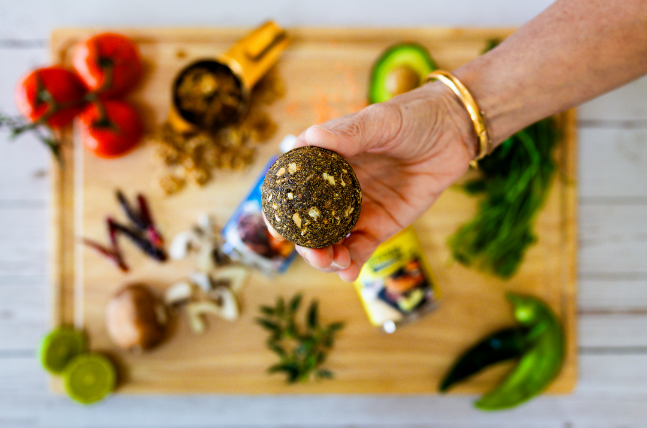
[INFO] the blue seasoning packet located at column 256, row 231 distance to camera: 0.429 metres
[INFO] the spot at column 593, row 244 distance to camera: 0.482 metres
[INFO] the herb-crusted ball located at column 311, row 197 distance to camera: 0.288 metres
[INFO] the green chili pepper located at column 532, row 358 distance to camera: 0.457 metres
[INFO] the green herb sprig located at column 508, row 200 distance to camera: 0.441 metres
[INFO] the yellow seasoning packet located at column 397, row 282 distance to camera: 0.431 metres
